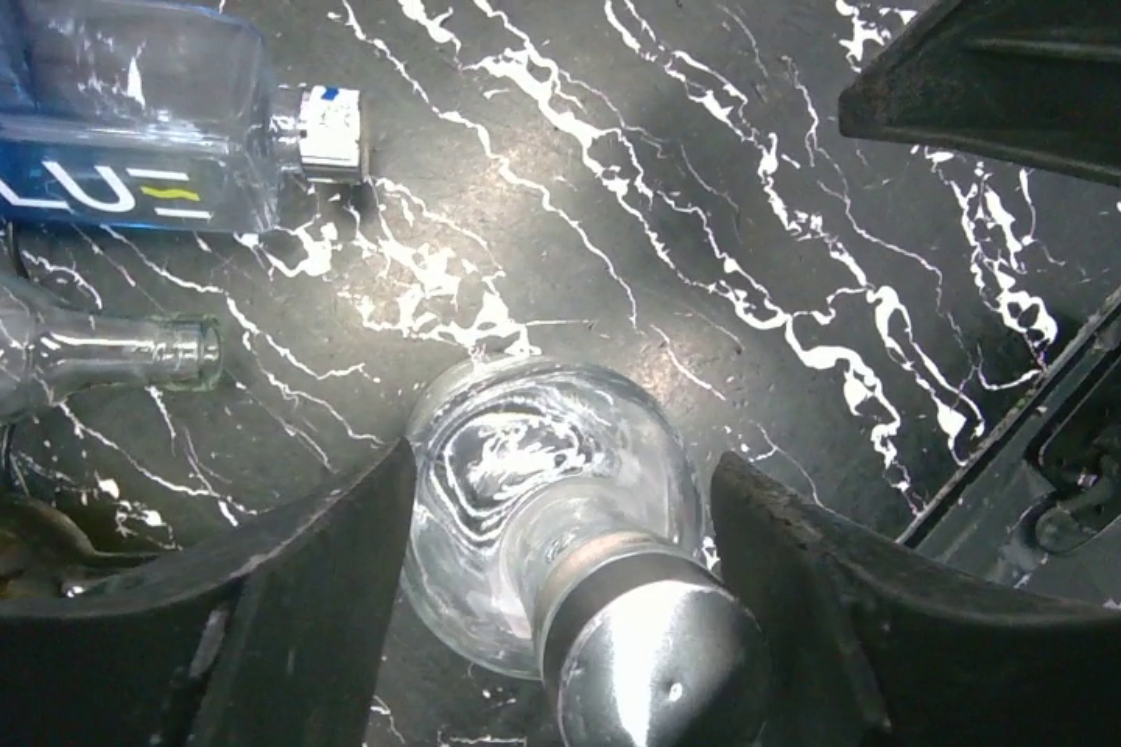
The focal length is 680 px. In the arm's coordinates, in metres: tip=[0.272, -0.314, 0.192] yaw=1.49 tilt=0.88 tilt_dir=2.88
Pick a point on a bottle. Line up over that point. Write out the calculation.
Bottle: at (14, 349)
Going straight down, the gripper lands at: (484, 411)
Offset right in the picture ≈ -0.168 m
Offset up in the picture ≈ 0.027 m
Picture right, in the arm's axes = (cos(yaw), sin(yaw)) = (cos(1.49), sin(1.49)) = (0.081, 0.997)
Picture up, in the arm's axes = (-sin(yaw), cos(yaw)) = (-0.997, 0.081)
Move = offset right * picture right + offset up * picture up = -0.168 * (0.081, 0.997) + 0.027 * (-0.997, 0.081) = (-0.041, -0.165) m
Target = tip + move = (0.272, -0.314) + (-0.041, -0.165) = (0.231, -0.479) m
Length of the move = sqrt((-0.041)^2 + (-0.165)^2) = 0.170 m
Lined up before moving (within 0.02 m)? 0.170 >= 0.02, so no
